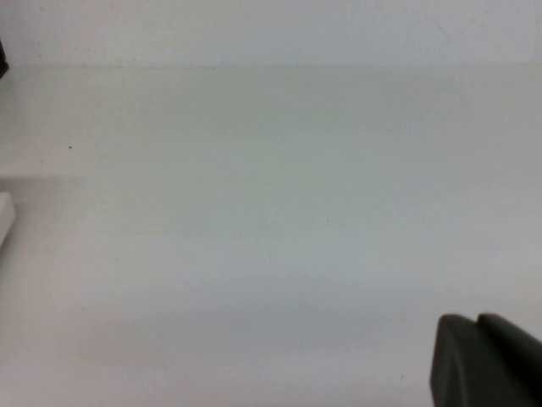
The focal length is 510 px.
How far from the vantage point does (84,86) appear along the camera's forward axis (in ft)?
1.62

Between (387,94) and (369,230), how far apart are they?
0.657 ft

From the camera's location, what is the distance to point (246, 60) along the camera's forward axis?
21.29 inches

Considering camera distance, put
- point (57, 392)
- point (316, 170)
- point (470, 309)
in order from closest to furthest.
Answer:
point (57, 392) < point (470, 309) < point (316, 170)

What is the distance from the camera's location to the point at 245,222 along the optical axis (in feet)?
1.15

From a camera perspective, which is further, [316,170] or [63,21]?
[63,21]

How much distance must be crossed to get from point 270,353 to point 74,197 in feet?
0.61

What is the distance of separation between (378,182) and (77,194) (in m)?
0.22

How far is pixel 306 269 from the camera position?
1.045ft

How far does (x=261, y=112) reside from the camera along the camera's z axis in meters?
0.46

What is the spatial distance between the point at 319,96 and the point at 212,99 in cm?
10.3

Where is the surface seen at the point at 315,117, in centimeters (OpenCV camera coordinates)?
(4.7, -8.3, 45.9)

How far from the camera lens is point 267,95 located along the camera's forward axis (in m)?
0.49

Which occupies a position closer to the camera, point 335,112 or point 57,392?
point 57,392

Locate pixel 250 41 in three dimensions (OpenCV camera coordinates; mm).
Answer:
(-14, -173, 527)

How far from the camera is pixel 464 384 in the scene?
8.8cm

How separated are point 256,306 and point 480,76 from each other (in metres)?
0.38

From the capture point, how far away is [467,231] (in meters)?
0.35

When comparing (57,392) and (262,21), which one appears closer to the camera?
(57,392)

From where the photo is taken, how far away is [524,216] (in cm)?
36.5

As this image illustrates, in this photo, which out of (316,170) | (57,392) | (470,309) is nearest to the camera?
(57,392)

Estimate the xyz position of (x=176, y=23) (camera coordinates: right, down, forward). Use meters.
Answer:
(-0.087, -0.185, 0.512)

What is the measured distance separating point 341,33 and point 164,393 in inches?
16.07
